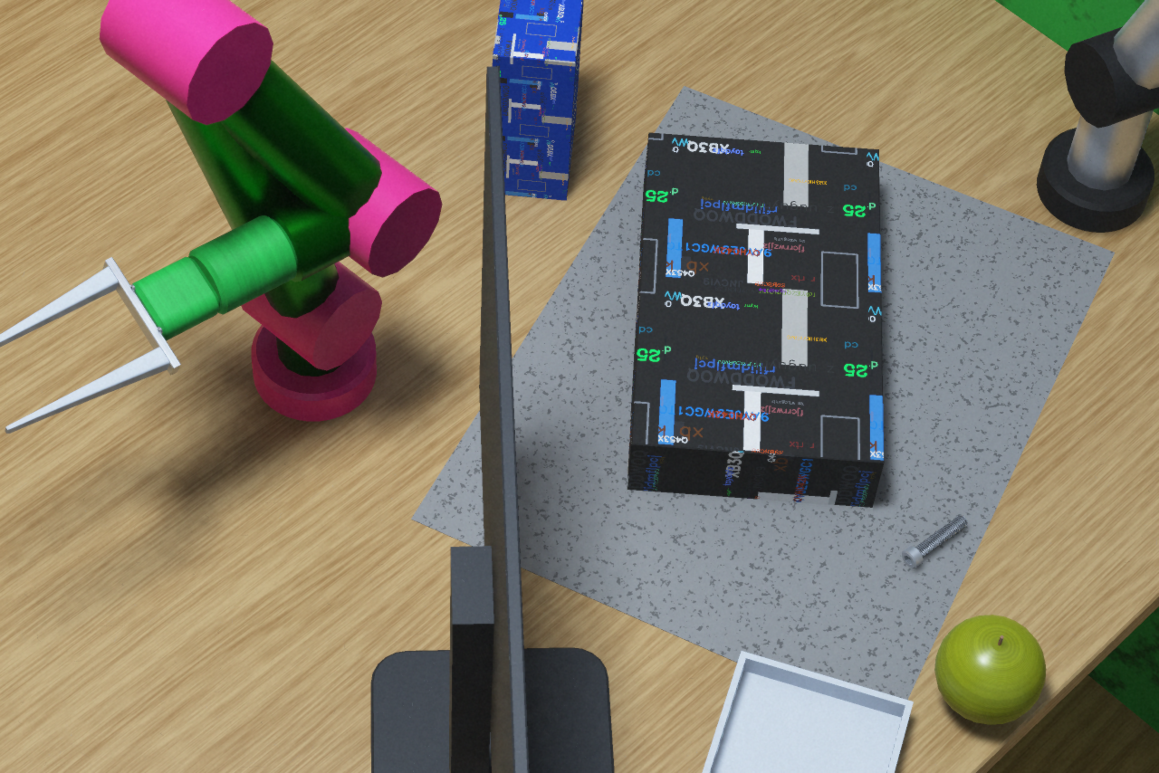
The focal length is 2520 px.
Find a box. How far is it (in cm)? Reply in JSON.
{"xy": [758, 322], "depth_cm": 193.4}
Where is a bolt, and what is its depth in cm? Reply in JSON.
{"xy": [933, 542], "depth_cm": 188.5}
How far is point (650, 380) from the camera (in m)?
1.90
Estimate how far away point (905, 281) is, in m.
2.04
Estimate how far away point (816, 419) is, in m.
1.88
